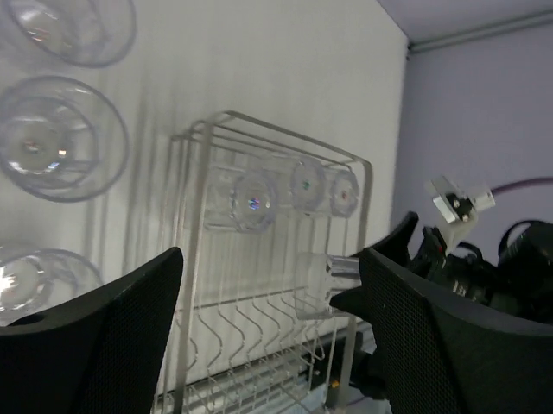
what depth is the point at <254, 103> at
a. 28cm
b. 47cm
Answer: b
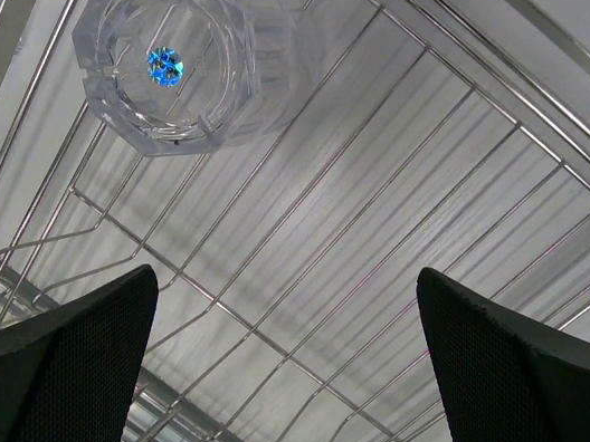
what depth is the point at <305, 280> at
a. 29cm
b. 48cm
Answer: a
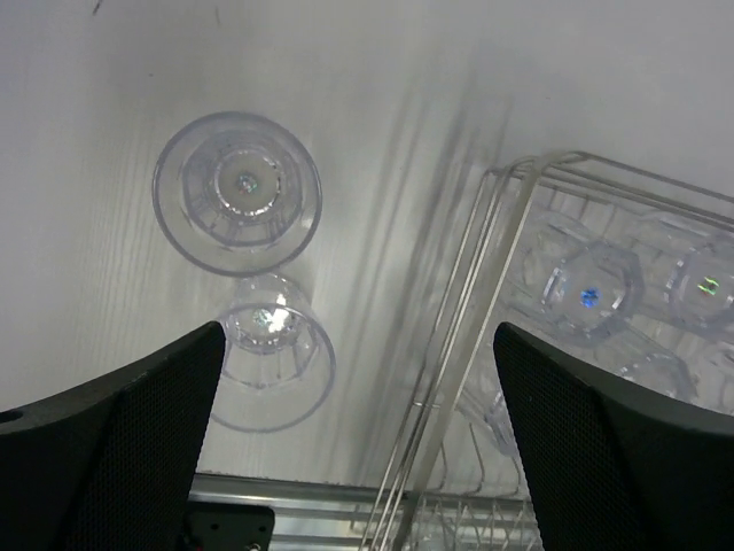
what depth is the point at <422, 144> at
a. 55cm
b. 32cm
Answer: b
